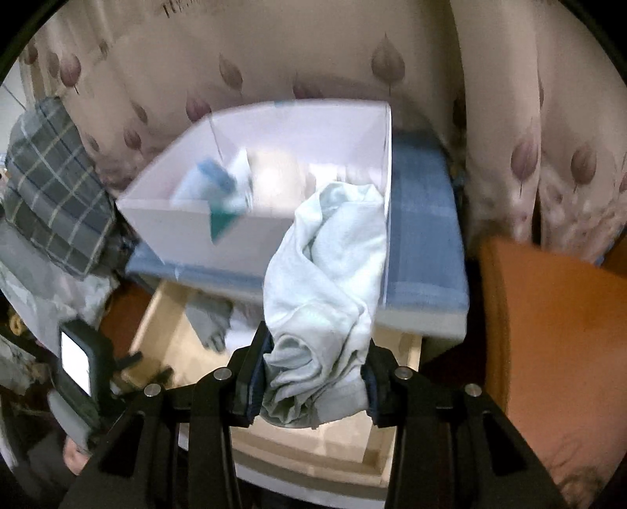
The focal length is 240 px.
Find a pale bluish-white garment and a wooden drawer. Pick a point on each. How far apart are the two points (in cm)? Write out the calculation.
Pale bluish-white garment: pixel (340, 292), depth ≈ 8.5 cm
Wooden drawer: pixel (349, 449), depth ≈ 25.3 cm
Gap across the image ≈ 24.2 cm
Depth gap = 25.3 − 8.5 = 16.8 cm
Total distance = √(gap across the image² + depth gap²) = √(24.2² + 16.8²) = 29.5 cm
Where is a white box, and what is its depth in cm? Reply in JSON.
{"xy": [347, 133], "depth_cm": 31.4}
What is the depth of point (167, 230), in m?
0.233
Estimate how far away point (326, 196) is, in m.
0.107
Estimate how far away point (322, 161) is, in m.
0.366
